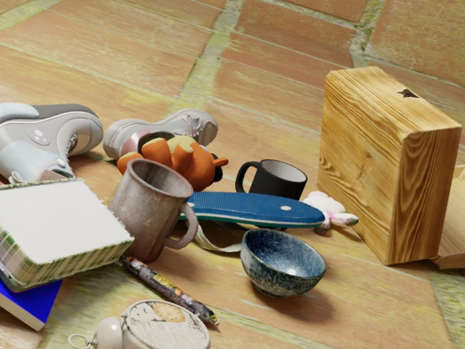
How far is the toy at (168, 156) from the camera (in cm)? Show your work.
Endpoints: (122, 156), (219, 179)
Real size: about 15.1 cm
Size in the image = sqrt((219 - 122)^2 + (179 - 156)^2) = 100 px
Focal length: about 720 px
Depth = focal length * real size / size in the image = 720 * 15.1 / 100 = 108.7 cm
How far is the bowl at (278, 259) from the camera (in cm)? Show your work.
Endpoints: (242, 263), (326, 263)
Real size: about 11.0 cm
Size in the image = 326 - 242 = 84 px
Depth = focal length * real size / size in the image = 720 * 11.0 / 84 = 94.3 cm
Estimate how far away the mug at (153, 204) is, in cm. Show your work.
Endpoints: (144, 158), (144, 262)
Real size: about 13.3 cm
Size in the image = 262 - 158 = 104 px
Depth = focal length * real size / size in the image = 720 * 13.3 / 104 = 92.1 cm
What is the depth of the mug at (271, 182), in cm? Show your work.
Endpoints: (237, 173), (306, 182)
Real size: about 11.0 cm
Size in the image = sqrt((306 - 237)^2 + (182 - 173)^2) = 70 px
Depth = focal length * real size / size in the image = 720 * 11.0 / 70 = 113.1 cm
